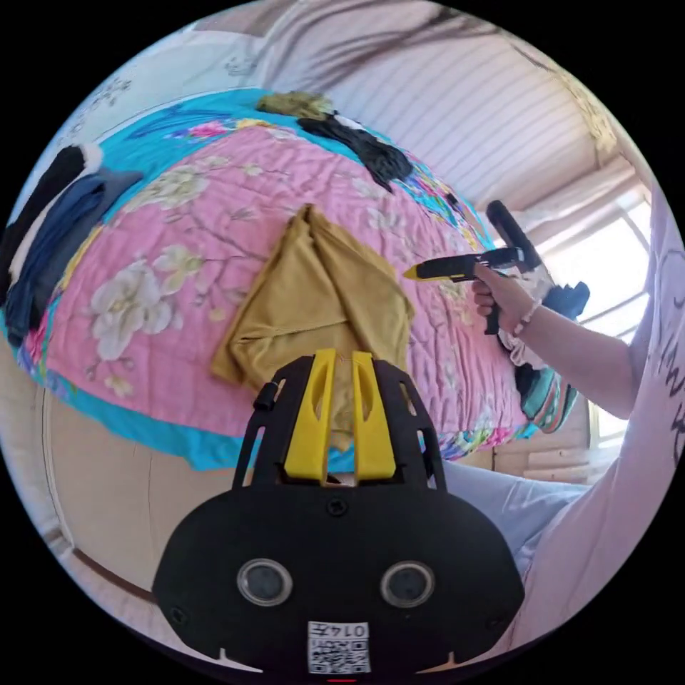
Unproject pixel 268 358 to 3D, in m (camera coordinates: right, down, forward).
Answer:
(-0.093, 0.012, 0.234)

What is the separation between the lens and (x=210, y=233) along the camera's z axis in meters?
0.237

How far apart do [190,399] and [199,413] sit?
0.064ft

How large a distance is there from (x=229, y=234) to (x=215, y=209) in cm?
7.6

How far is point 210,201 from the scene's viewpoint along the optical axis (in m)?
0.255

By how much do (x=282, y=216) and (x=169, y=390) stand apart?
1.119 ft

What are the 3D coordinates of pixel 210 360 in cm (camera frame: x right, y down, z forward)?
(-16.2, 1.4, 21.1)

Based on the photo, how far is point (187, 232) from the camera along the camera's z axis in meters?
0.217

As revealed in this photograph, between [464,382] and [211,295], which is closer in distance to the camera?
[211,295]

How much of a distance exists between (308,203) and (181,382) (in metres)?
0.353

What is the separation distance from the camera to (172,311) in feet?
0.630

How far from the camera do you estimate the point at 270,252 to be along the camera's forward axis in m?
0.283

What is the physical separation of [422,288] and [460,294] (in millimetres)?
226

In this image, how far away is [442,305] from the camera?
19.55 inches

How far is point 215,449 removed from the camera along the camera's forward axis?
218mm

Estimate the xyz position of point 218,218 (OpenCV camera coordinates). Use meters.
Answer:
(-0.211, -0.216, 0.253)

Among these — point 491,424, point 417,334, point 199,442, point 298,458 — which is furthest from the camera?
point 491,424

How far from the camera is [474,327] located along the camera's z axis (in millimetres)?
554

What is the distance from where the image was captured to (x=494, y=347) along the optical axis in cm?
60.0

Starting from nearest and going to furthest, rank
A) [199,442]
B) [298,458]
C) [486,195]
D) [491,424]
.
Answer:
[298,458] → [199,442] → [491,424] → [486,195]

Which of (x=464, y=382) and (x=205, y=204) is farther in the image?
(x=464, y=382)

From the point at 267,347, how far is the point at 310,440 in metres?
0.186

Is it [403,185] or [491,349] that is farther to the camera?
[403,185]
